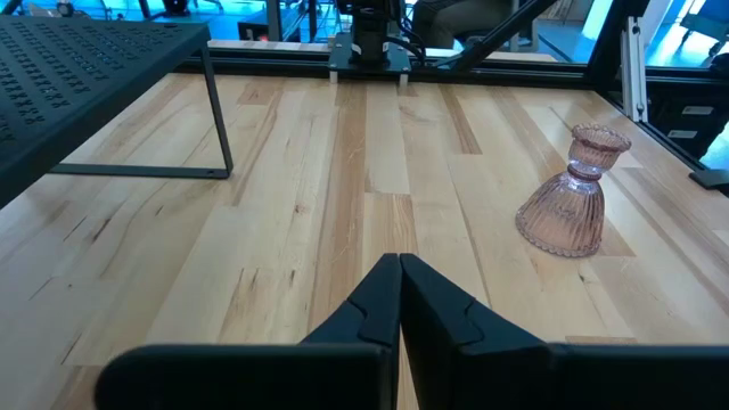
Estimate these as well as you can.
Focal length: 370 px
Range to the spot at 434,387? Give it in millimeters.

70 mm, roughly.

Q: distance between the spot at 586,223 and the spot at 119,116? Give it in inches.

Around 21.6 in.

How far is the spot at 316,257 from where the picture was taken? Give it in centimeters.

It's 29.3 cm away.

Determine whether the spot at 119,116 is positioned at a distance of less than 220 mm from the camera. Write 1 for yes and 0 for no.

0

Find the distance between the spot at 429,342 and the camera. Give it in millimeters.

Somewhere near 72 mm.

